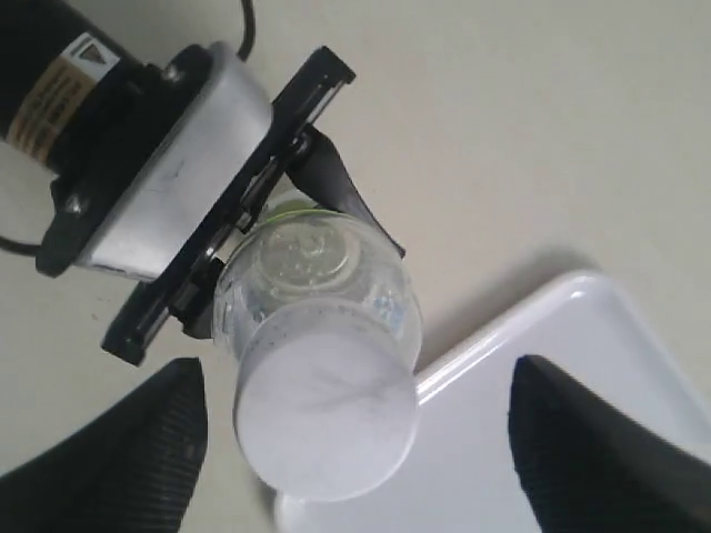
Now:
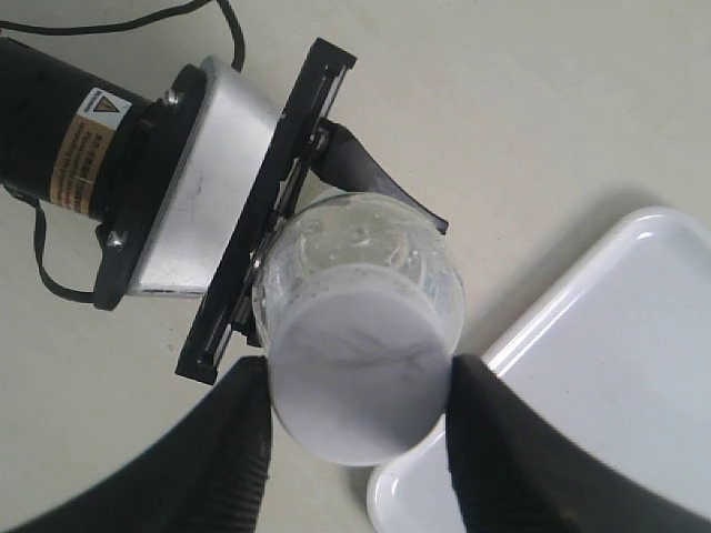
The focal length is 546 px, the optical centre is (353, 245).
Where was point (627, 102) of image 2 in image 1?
[584, 169]
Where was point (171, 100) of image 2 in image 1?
[171, 76]
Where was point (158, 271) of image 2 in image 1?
[113, 248]
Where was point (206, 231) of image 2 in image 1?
[173, 216]
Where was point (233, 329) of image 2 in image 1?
[171, 313]
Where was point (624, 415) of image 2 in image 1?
hidden
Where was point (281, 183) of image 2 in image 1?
[253, 178]
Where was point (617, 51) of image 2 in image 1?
[585, 119]
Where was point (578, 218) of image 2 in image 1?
[520, 267]
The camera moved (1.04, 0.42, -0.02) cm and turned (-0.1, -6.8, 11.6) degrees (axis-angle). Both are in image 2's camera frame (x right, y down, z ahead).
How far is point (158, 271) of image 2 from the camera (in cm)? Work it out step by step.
Match in image 1: (113, 248)
Lens distortion: small
With the camera's turn undone = (113, 248) rotated by (0.1, 6.8, -11.6) degrees = (192, 287)
Parallax in x = 192 − 158 = 34 px
Pixels from centre = 192 − 353 = -161 px
Depth = (focal length × move right − pixels from centre × move ahead) ÷ parallax = (546 × 1.04 − (-161) × (-0.02)) ÷ 34 = (567.84 − 3.22) ÷ 34 = 564.62 ÷ 34 = 16.6 cm
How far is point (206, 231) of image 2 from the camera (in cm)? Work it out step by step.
Match in image 1: (173, 216)
Lens distortion: small
With the camera's turn undone = (173, 216) rotated by (0.1, 6.8, -11.6) degrees = (240, 245)
Parallax in x = 240 − 206 = 34 px
Pixels from centre = 240 − 353 = -113 px
Depth = (focal length × move right − pixels from centre × move ahead) ÷ parallax = (546 × 1.04 − (-113) × (-0.02)) ÷ 34 = (567.84 − 2.26) ÷ 34 = 565.58 ÷ 34 = 16.6 cm
